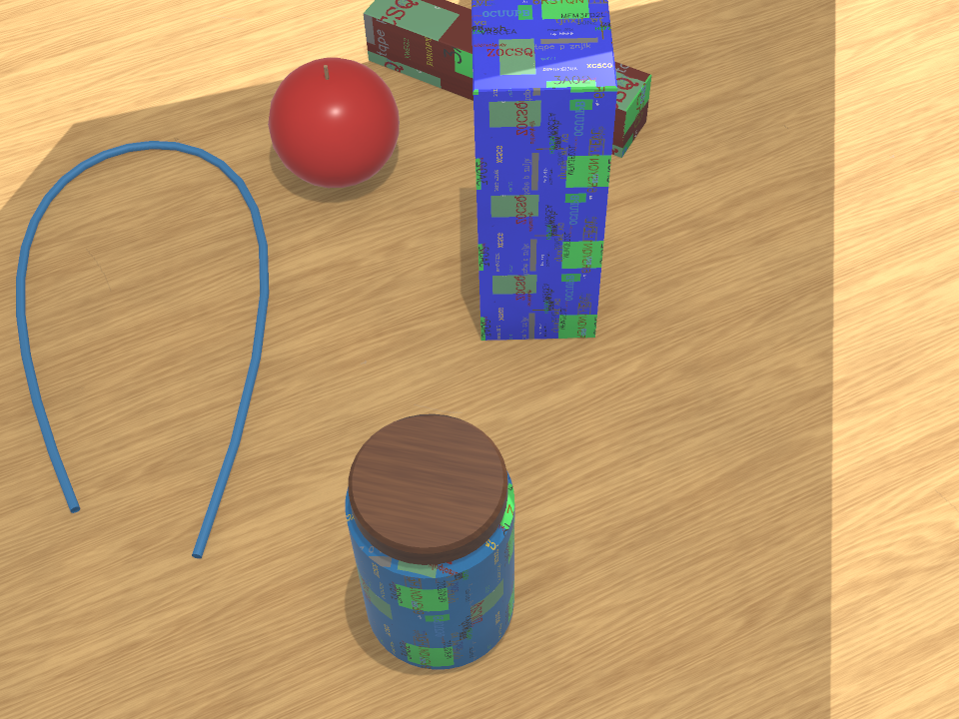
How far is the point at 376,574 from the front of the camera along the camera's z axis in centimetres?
60.8

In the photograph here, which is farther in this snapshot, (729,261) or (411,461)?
(729,261)

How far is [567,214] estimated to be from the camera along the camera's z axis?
70.9 centimetres

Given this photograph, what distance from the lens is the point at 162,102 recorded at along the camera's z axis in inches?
36.48

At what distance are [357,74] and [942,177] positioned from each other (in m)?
0.389

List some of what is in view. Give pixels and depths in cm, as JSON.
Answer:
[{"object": "box", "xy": [541, 163], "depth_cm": 67.6}]

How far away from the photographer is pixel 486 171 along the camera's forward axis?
26.79 inches

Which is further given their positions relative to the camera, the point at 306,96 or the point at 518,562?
the point at 306,96

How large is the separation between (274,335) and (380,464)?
23.2cm

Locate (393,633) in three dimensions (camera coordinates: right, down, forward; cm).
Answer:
(-4.3, 13.6, 65.6)

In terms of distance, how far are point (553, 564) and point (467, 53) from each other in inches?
14.26

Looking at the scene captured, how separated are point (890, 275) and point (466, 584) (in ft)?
1.240

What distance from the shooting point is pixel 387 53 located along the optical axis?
929 millimetres

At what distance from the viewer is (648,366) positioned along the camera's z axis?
79.1cm

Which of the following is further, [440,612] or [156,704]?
[156,704]

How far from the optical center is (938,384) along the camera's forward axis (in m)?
0.779

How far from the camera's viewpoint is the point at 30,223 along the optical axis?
858mm

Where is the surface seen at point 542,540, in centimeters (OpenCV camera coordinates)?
(3.5, 9.9, 72.6)
